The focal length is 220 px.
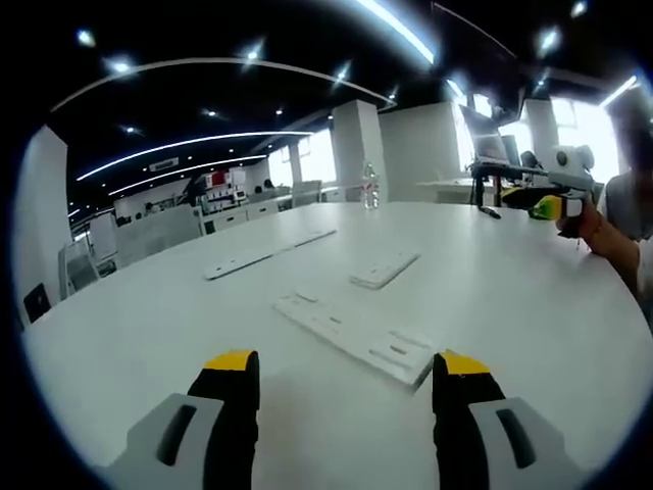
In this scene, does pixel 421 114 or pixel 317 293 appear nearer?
pixel 317 293

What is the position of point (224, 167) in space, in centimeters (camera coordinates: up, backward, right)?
(255.2, -550.5, -356.7)

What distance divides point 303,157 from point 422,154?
10.535 feet

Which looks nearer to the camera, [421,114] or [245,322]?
[245,322]

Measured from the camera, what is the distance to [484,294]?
0.581 feet

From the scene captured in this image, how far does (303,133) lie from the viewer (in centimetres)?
518.2

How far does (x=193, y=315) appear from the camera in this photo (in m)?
0.204

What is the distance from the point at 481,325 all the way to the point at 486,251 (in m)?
0.180

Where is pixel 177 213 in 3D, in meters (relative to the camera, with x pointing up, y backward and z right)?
(0.181, -0.792, -0.785)

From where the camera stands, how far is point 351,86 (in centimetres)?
294.5

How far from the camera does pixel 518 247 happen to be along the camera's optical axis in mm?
264

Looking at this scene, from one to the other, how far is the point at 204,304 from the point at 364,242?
0.934 feet

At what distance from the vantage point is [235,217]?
2.058 m

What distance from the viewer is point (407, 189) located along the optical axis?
468.6 cm

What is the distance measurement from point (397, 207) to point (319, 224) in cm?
30.1

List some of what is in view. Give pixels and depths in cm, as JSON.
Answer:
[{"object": "socket holder cover", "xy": [384, 270], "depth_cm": 26.4}, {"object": "long white socket holder", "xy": [352, 337], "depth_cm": 15.8}]

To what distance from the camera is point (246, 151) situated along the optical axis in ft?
18.291

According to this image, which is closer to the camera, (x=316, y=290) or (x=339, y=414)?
(x=339, y=414)
